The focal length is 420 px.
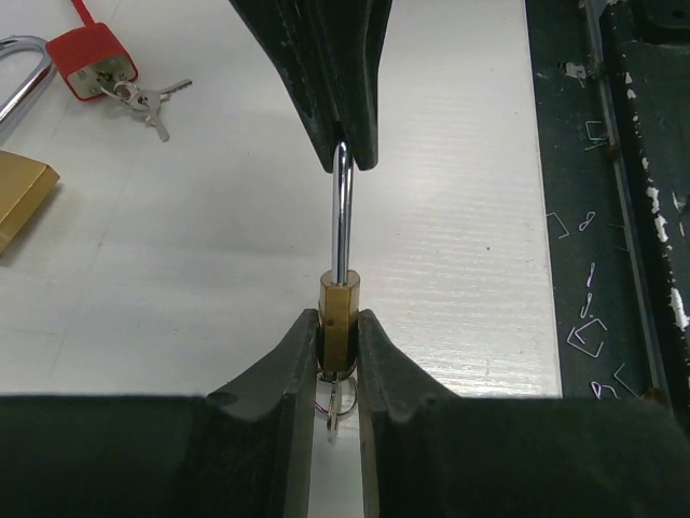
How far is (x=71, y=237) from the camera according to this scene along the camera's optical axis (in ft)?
0.604

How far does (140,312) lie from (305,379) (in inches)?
4.33

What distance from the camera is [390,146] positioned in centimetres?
19.7

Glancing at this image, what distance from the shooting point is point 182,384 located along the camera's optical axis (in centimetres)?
15.6

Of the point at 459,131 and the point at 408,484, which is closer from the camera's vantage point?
the point at 408,484

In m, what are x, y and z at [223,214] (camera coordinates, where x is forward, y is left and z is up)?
(0.185, 0.055, 0.022)

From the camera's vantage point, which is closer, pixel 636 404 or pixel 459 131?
pixel 636 404

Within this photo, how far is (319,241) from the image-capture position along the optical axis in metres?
0.178

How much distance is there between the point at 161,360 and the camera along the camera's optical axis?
0.160 m

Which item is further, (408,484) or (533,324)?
(533,324)

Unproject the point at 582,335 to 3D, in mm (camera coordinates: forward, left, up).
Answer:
(173, -98, -29)

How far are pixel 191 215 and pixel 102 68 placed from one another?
96mm

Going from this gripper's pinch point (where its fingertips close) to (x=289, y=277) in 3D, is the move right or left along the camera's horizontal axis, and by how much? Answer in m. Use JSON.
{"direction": "left", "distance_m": 0.020}

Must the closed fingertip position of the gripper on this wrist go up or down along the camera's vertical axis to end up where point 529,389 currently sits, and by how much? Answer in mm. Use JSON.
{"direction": "down", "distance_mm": 26}

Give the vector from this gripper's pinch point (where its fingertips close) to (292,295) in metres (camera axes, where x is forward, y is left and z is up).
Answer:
(0.019, 0.018, 0.007)

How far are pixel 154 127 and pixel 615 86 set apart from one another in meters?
0.235

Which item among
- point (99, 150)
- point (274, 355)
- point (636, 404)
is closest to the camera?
point (636, 404)

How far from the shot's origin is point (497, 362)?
154 mm

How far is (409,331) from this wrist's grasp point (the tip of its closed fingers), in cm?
3.0

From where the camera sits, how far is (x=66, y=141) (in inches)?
8.15

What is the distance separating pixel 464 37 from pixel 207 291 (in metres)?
0.188

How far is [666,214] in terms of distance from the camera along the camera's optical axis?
17.3 centimetres

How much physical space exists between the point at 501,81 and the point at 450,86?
1.04 inches

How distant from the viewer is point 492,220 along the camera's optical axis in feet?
0.585

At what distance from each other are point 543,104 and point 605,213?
0.070 meters

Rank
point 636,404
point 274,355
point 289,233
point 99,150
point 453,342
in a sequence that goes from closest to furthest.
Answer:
point 636,404 → point 274,355 → point 453,342 → point 289,233 → point 99,150

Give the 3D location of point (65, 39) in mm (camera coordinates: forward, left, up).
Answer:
(211, 144, 115)
